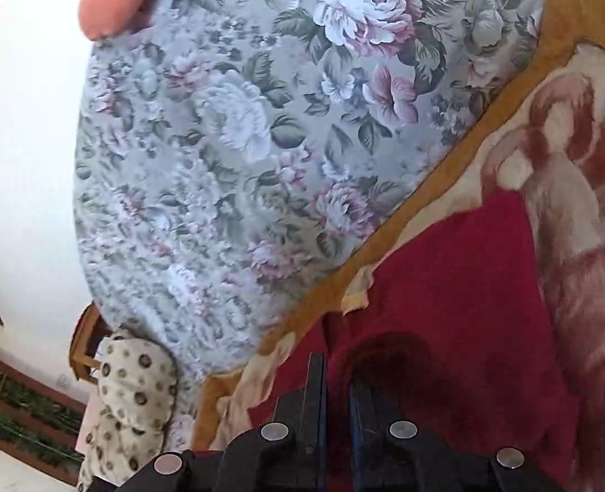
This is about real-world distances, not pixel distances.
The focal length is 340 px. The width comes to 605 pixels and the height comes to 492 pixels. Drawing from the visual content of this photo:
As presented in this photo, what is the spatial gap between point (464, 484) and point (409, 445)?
17mm

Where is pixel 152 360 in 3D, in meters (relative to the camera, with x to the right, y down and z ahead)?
(-0.382, 0.278, 0.773)

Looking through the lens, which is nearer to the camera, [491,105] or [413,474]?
[413,474]

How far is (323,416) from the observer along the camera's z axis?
85 mm

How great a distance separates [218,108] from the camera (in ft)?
1.46

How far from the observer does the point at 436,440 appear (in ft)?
0.22

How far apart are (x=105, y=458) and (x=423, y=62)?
983mm

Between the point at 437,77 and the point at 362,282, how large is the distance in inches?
9.40

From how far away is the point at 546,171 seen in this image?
184 mm

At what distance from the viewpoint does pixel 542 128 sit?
0.20 m

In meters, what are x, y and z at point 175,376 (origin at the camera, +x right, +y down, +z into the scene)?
(-0.340, 0.335, 0.816)

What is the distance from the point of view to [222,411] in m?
0.71

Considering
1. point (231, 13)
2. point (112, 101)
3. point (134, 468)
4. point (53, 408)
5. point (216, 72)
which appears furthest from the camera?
point (53, 408)

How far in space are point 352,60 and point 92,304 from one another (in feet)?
4.57

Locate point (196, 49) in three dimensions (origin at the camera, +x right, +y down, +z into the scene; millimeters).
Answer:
(-147, -268, 400)

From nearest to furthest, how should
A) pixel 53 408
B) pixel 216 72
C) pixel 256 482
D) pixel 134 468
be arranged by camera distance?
pixel 256 482, pixel 216 72, pixel 134 468, pixel 53 408

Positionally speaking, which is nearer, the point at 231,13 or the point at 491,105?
the point at 491,105

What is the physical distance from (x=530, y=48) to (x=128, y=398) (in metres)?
0.96

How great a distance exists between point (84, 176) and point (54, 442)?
198.3cm

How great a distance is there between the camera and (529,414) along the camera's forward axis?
0.364ft

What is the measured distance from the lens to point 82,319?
47.74 inches

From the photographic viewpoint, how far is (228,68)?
0.40 m

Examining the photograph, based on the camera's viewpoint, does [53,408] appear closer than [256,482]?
No
